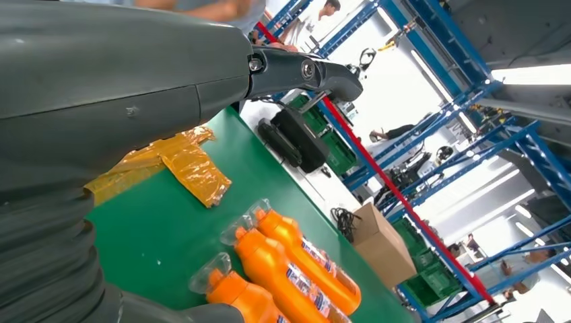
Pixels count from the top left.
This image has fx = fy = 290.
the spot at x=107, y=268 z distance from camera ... 13 in
